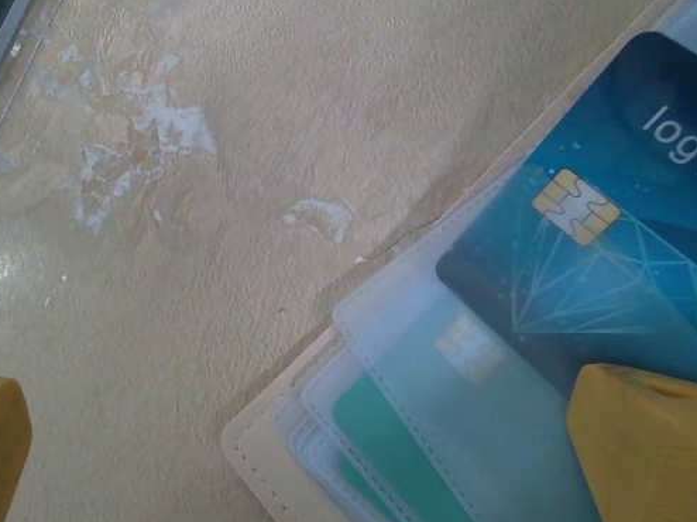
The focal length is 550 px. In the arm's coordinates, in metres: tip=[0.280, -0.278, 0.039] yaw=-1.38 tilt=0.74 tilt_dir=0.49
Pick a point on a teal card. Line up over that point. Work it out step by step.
Teal card: at (408, 459)
Going straight down, the gripper lands at: (316, 385)
Gap right in the picture ≈ 0.018 m
Gap up in the picture ≈ -0.013 m
Picture right, in the arm's axes = (cos(yaw), sin(yaw)) = (cos(-1.38), sin(-1.38)) = (0.190, -0.982)
Picture up, in the arm's axes = (-sin(yaw), cos(yaw)) = (0.982, 0.190)
Move = gap right · picture right + gap up · picture up = 0.018 · (0.190, -0.982) + (-0.013) · (0.982, 0.190) = (-0.009, -0.020) m
New position = tip + move = (0.280, -0.278) + (-0.009, -0.020) = (0.271, -0.298) m
Distance to move = √((-0.009)² + (-0.020)²) = 0.022 m
Lined up before the move (within 0.02 m)? 0.022 ≥ 0.02, so no
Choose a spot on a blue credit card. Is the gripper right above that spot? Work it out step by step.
Blue credit card: at (605, 240)
Going straight down, the gripper lands at: (316, 385)
Gap right in the picture ≈ 0.053 m
Gap up in the picture ≈ 0.025 m
Picture right, in the arm's axes = (cos(yaw), sin(yaw)) = (cos(-1.38), sin(-1.38)) = (0.190, -0.982)
Picture up, in the arm's axes = (-sin(yaw), cos(yaw)) = (0.982, 0.190)
Move = gap right · picture right + gap up · picture up = 0.053 · (0.190, -0.982) + 0.025 · (0.982, 0.190) = (0.035, -0.047) m
New position = tip + move = (0.280, -0.278) + (0.035, -0.047) = (0.315, -0.325) m
Distance to move = √(0.035² + (-0.047)²) = 0.059 m
Lined up (within 0.02 m)? 0.059 ≥ 0.02, so no
